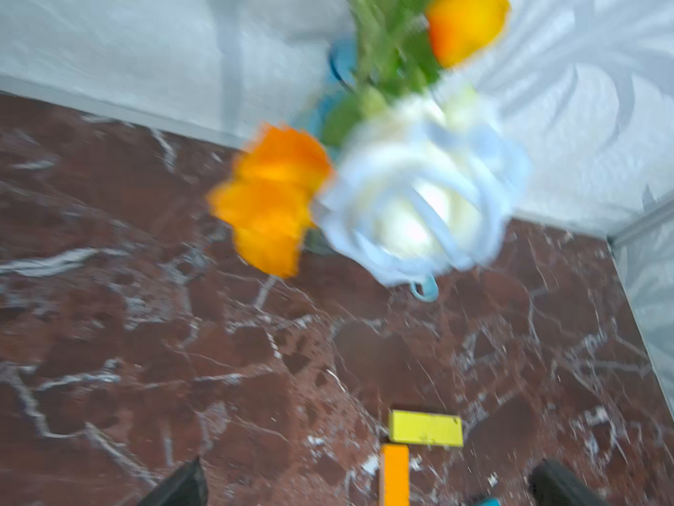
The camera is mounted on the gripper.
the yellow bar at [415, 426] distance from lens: 15 in
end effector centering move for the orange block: Right by 1 in, then down by 9 in
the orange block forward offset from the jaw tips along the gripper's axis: 6 in
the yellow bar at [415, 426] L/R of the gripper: Right
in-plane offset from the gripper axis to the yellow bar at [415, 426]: Right by 2 in, then down by 8 in
